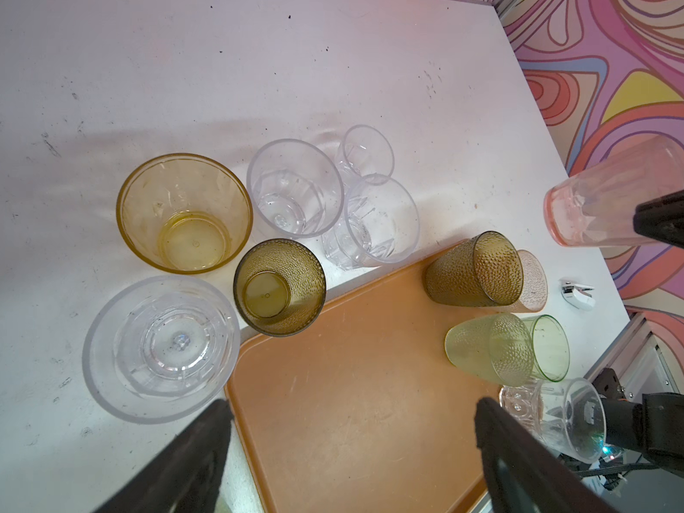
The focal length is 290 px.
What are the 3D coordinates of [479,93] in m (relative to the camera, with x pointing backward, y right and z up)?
(-0.532, 0.261, 0.288)

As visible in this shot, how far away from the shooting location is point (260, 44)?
0.363 metres

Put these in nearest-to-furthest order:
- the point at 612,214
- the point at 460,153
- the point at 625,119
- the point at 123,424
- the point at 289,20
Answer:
the point at 612,214 < the point at 123,424 < the point at 289,20 < the point at 460,153 < the point at 625,119

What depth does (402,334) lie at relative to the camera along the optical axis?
1.166 ft

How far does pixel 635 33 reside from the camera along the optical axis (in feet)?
1.641

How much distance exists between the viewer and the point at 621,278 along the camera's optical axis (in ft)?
2.025

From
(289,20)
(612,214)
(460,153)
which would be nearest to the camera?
(612,214)

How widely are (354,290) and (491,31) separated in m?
0.631

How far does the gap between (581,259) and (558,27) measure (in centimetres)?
46.1

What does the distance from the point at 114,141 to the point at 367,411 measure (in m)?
0.354

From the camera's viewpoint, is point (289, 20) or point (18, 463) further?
point (289, 20)

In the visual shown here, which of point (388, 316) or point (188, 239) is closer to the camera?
point (188, 239)

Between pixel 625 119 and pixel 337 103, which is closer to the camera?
pixel 337 103

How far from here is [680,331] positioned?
21.92 inches

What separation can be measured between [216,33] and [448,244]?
388 mm

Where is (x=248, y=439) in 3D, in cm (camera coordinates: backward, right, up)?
(-26.7, -8.3, -15.4)

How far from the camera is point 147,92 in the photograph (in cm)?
29.8

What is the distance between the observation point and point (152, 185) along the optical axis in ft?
0.708

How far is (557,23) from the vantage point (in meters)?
0.592

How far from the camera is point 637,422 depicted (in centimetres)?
35.4

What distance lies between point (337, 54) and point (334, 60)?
0.014 meters

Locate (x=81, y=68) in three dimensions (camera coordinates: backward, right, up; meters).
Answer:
(-0.279, -0.244, 0.166)

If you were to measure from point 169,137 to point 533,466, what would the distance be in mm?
355
